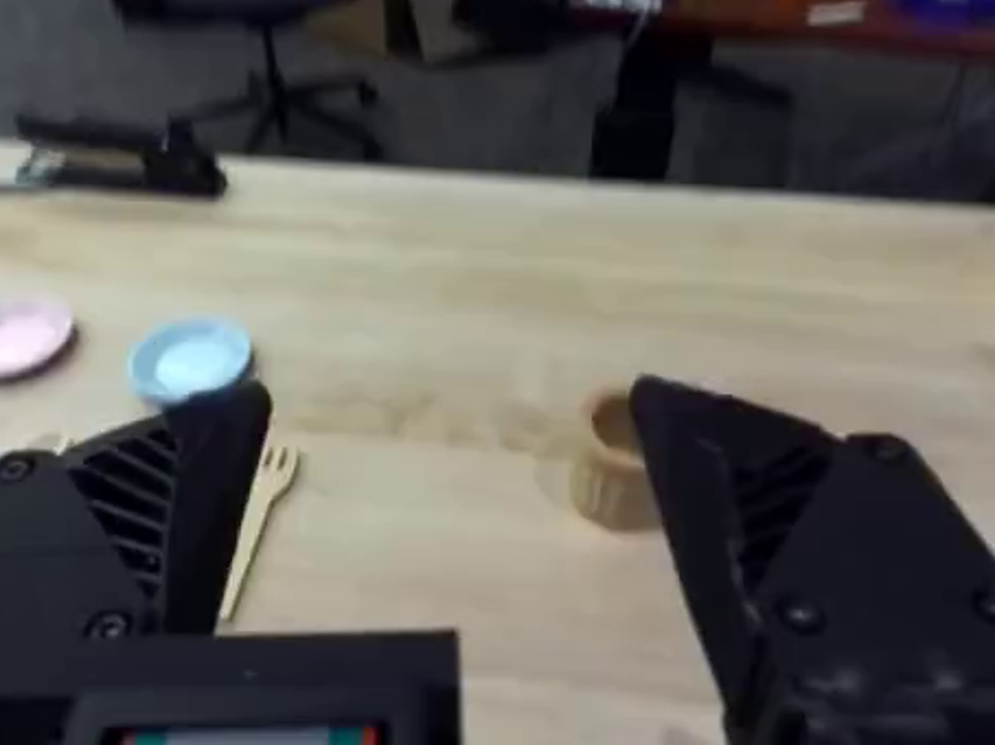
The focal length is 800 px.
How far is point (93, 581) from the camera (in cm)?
11.8
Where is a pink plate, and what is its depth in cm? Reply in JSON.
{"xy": [12, 340], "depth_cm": 54.8}
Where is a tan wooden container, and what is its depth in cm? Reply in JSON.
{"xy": [614, 461], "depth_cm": 40.1}
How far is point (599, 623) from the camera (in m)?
0.398
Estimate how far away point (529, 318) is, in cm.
56.9
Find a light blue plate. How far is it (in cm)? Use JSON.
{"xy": [189, 360], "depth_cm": 53.3}
